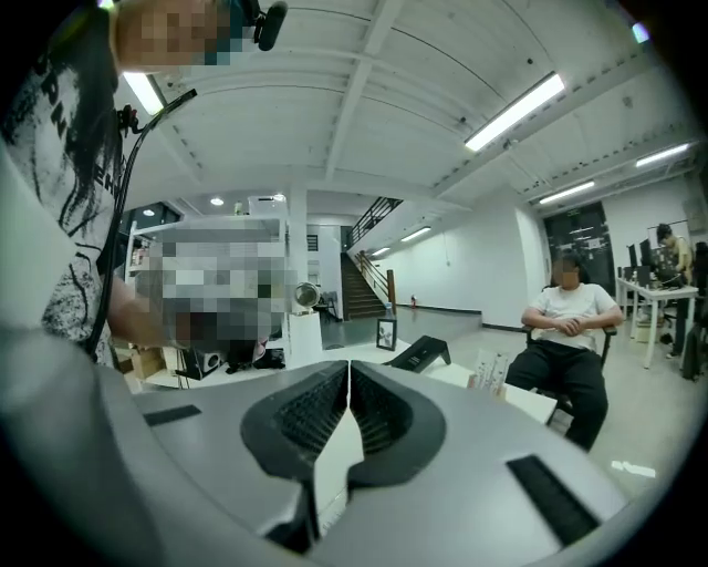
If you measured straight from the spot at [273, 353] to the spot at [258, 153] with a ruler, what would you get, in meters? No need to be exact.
2.62 meters
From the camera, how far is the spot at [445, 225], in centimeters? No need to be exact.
406 centimeters
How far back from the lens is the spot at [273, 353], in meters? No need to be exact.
1.90 meters
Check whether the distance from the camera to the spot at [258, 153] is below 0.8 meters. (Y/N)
N
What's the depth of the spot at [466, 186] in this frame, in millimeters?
2641 millimeters
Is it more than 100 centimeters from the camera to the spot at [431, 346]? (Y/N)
N
